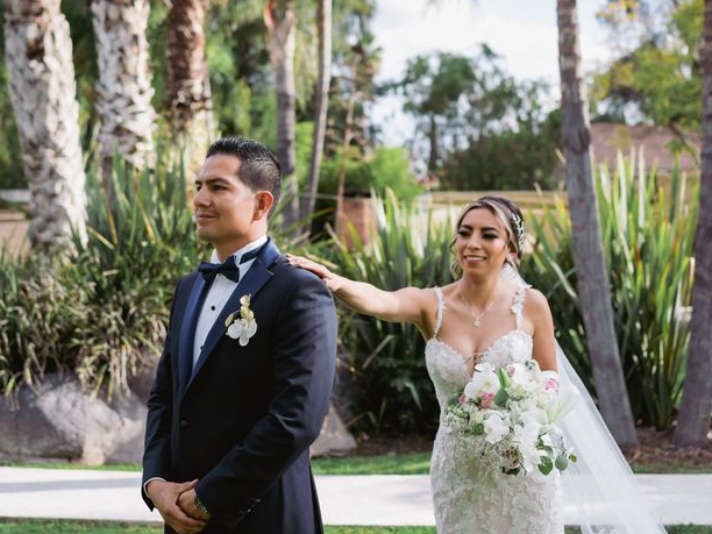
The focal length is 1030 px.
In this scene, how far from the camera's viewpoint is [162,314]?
31.6 ft

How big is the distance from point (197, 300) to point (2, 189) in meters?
37.4

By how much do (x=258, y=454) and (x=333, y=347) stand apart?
0.41m

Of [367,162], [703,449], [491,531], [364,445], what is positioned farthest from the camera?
[367,162]

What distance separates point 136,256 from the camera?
9.87 metres

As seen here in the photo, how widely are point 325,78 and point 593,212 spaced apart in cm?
1620

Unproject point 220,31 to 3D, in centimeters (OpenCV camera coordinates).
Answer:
(-445, -772, 3370)

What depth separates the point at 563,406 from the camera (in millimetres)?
4153

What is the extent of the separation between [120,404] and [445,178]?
4677 cm

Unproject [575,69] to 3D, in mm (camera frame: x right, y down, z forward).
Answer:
(1925, -1736, 8997)

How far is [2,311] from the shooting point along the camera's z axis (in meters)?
9.56

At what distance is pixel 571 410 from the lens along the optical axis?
466 centimetres

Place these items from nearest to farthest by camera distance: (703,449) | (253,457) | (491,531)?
(253,457) → (491,531) → (703,449)

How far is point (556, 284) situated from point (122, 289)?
421 centimetres

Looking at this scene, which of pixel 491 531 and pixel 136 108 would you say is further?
pixel 136 108

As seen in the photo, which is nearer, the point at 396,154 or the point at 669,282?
the point at 669,282

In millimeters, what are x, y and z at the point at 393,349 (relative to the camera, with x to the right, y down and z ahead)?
(389, 850, 10565)

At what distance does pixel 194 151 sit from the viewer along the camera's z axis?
1230 cm

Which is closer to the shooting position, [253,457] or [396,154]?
[253,457]

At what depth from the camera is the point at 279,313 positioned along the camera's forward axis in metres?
3.04

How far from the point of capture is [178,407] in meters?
3.13

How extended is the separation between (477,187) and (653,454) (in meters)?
46.7

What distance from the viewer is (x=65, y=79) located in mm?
10718
